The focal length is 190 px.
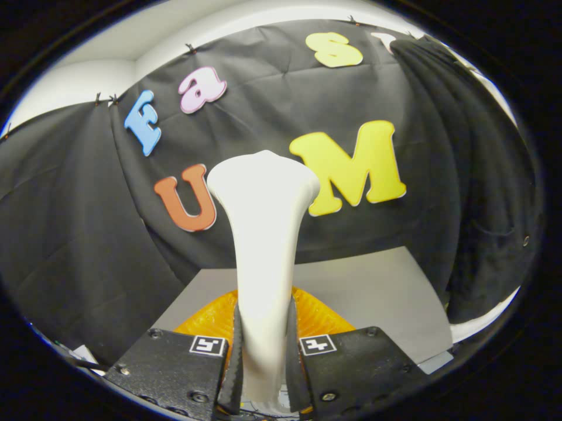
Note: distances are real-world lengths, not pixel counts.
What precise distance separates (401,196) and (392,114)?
348 millimetres

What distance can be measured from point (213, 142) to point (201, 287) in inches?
21.11

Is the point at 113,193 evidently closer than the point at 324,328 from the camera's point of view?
No

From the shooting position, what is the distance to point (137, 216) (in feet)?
2.468

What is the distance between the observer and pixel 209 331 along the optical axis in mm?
70

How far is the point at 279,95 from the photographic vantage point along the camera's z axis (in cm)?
51.1

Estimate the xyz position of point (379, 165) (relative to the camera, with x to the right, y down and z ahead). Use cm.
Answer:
(33.9, -17.9, 56.8)

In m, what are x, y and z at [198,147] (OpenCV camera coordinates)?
(-0.298, -0.269, 0.605)

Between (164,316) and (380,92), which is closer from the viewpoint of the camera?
(164,316)

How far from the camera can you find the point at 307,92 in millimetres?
497

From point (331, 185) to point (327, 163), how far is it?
0.088m

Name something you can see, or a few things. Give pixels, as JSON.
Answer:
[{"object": "steamer", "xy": [264, 233]}]

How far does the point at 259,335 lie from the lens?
0.083 m

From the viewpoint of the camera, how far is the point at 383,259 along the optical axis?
0.372 meters

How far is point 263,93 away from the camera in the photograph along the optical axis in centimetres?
51.1

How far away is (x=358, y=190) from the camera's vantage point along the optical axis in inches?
24.12

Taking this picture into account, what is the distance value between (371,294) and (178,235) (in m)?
0.799

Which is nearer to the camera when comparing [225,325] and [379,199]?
[225,325]
